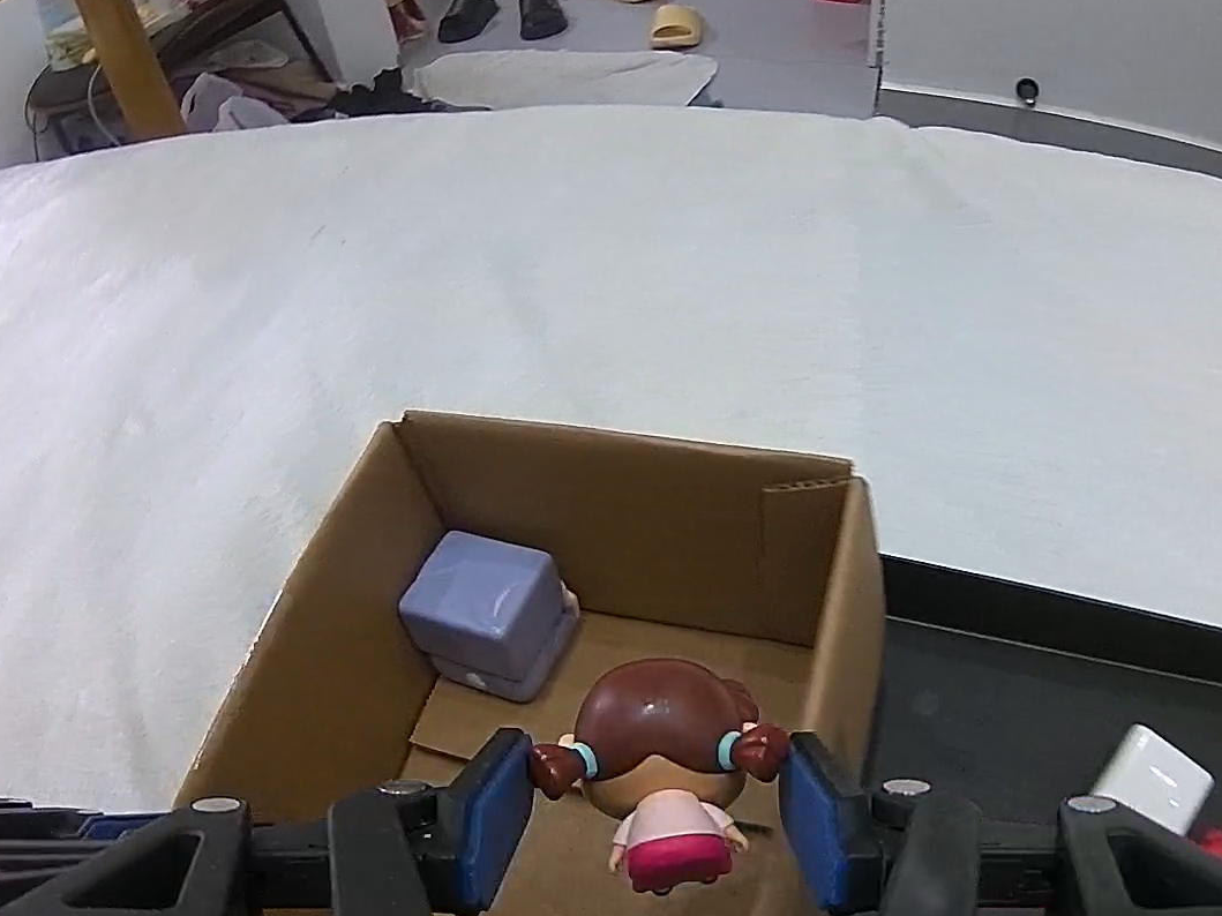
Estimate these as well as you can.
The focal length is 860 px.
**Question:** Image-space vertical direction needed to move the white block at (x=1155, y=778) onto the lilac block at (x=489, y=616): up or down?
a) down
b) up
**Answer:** b

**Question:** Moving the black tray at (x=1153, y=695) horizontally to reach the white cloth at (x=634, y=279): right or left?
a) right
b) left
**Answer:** b

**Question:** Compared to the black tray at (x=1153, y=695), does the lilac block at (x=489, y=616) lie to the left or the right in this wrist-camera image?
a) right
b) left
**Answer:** b

